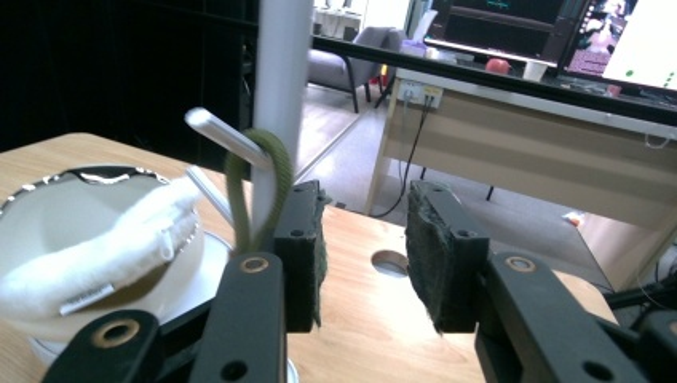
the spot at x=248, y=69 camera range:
1.51 metres
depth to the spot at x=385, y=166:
1.66 metres
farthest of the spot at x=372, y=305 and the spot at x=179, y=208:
the spot at x=372, y=305
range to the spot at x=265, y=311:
0.06 metres
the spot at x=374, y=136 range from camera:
2.86 metres
